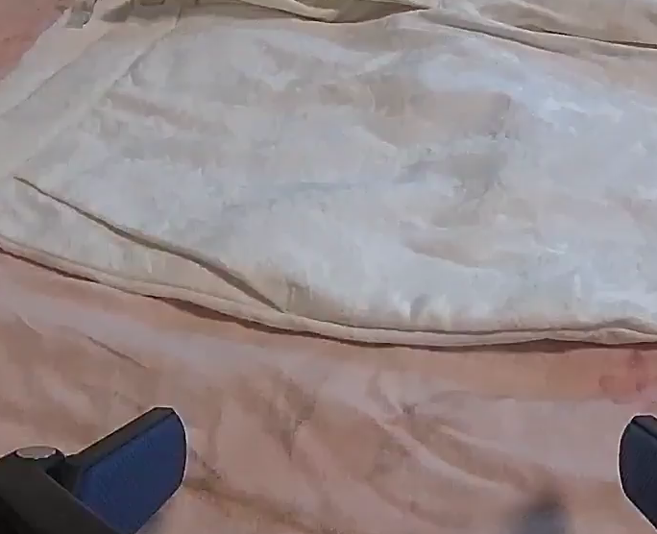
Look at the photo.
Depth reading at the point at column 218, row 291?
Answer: In camera coordinates, the point at column 218, row 291 has a depth of 9.4 in.
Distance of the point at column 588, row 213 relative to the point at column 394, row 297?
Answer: The straight-line distance between the point at column 394, row 297 and the point at column 588, row 213 is 3.5 in.
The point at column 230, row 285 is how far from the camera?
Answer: In this image, the depth of the point at column 230, row 285 is roughly 9.5 in.
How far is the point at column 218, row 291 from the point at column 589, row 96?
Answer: Measured in 3D, the distance from the point at column 218, row 291 to the point at column 589, row 96 is 8.0 in.
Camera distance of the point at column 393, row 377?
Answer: The depth at the point at column 393, row 377 is 8.7 in.
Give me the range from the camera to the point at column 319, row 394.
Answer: From the lens, the point at column 319, row 394 is about 8.6 in away.
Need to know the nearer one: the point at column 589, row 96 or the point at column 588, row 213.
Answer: Weighing the point at column 589, row 96 against the point at column 588, row 213 for camera distance, the nearer is the point at column 588, row 213.
